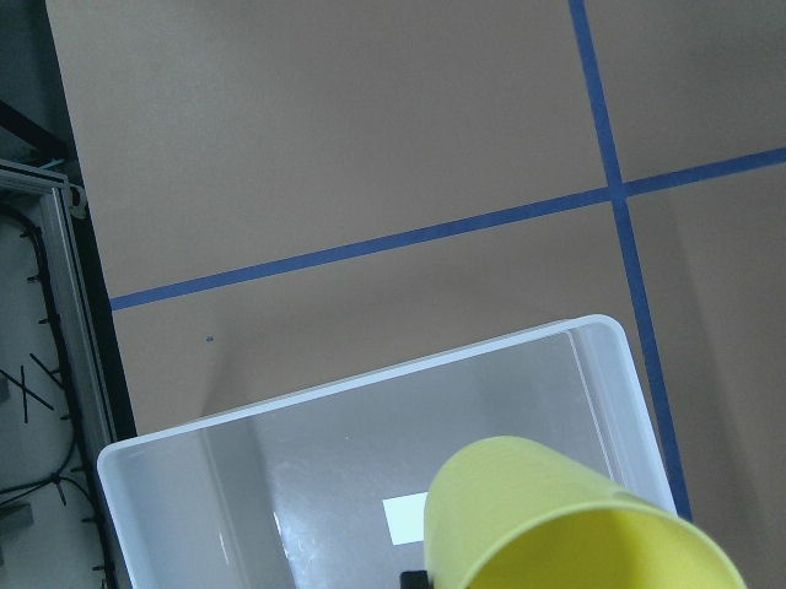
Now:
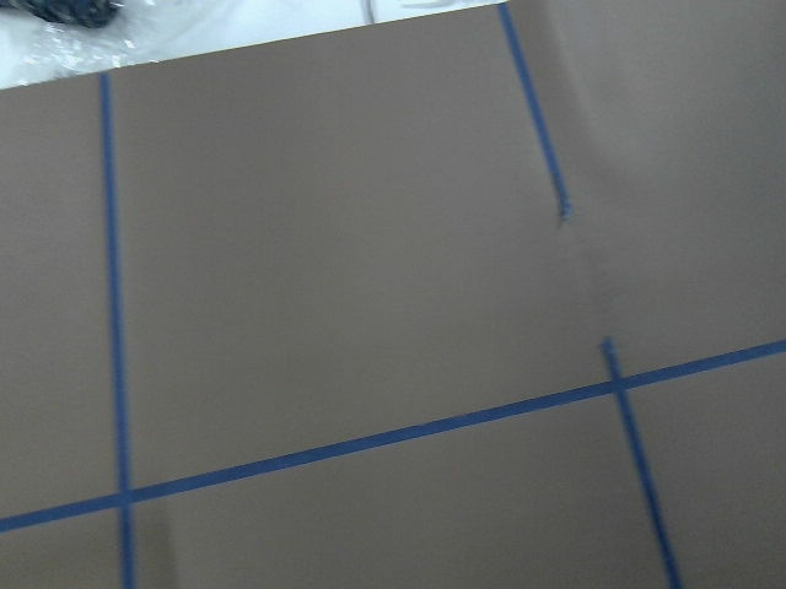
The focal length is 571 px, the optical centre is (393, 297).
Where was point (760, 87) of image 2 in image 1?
out of view
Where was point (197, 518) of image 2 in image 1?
[696, 212]
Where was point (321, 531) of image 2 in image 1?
out of view
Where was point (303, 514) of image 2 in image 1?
out of view
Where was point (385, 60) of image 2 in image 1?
out of view
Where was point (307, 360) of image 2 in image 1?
out of view
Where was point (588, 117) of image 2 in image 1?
out of view
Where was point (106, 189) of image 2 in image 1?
out of view
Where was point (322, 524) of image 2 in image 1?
out of view
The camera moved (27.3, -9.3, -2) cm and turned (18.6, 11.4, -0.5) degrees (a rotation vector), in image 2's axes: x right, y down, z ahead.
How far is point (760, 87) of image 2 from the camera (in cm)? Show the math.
Same point in image 1: out of view, so can't triangulate
Depth by eye ≈ 55.4 cm
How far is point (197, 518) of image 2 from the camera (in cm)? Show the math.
Same point in image 1: (696, 212)
Lens distortion: small
With the camera's turn undone = (696, 212) rotated by (-18.6, -11.4, 0.5) degrees = (563, 401)
Parallax in x = 563 - 197 = 366 px
Pixels from centre = 563 - 393 = 170 px
Depth = (focal length · move right - pixels from centre · move ahead) / parallax = (571 · 27.3 - 170 · (-2)) / 366 = (15588.3 - (-340)) / 366 = 15928.3 / 366 = 43.5 cm
